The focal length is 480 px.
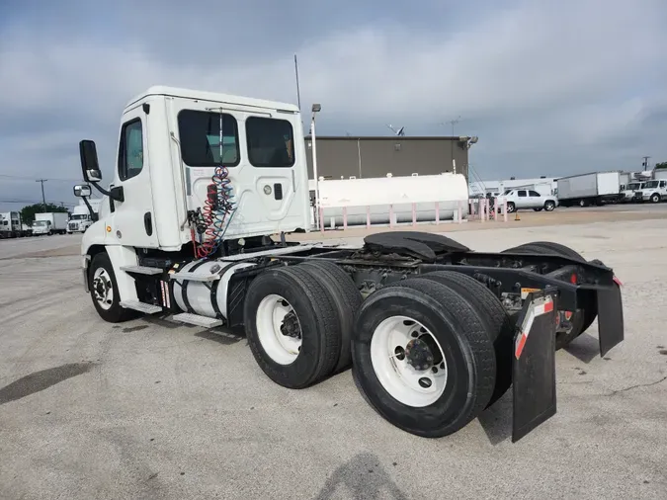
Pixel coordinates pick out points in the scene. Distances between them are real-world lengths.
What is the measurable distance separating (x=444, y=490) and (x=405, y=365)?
961mm

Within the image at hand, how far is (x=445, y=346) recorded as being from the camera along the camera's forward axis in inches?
117

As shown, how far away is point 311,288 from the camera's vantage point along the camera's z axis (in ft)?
12.9

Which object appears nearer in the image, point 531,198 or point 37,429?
point 37,429

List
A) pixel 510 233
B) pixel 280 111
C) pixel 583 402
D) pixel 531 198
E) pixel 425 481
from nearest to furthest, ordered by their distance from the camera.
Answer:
pixel 425 481
pixel 583 402
pixel 280 111
pixel 510 233
pixel 531 198

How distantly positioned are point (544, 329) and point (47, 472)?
3210mm

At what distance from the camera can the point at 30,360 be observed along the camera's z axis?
5.39m

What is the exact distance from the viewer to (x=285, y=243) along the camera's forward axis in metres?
6.44

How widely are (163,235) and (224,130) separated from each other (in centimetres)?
147

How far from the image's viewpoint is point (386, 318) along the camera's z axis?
10.9 feet

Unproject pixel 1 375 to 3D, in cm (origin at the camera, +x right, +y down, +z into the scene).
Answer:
(-338, 128, 489)

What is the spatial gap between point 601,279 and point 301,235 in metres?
19.0

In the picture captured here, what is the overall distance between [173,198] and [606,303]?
437cm

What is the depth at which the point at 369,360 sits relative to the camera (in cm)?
348

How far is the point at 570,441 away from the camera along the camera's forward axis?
3082mm

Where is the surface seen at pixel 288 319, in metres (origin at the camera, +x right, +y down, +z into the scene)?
(-0.40, 0.61, 4.24)

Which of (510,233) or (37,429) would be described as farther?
(510,233)

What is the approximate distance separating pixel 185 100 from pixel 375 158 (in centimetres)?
2891

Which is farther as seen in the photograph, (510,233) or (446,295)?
(510,233)

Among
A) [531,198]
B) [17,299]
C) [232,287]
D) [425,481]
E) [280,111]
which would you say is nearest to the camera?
[425,481]

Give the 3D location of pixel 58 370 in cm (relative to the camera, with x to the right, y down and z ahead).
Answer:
(-284, 124, 498)

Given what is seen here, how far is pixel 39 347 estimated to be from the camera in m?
5.89

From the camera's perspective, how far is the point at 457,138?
115 feet
